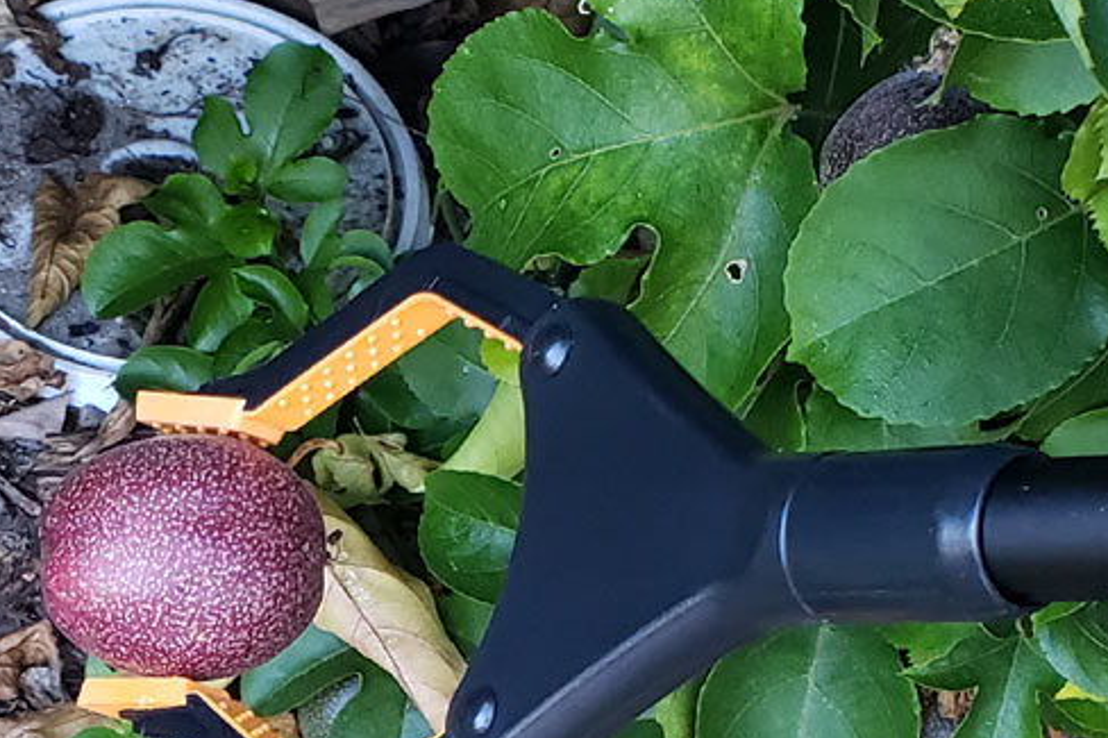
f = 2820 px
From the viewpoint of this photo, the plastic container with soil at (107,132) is 77.0 cm away.
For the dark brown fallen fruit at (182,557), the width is 4.9 cm.
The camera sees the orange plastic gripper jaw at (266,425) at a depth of 58.7 cm.
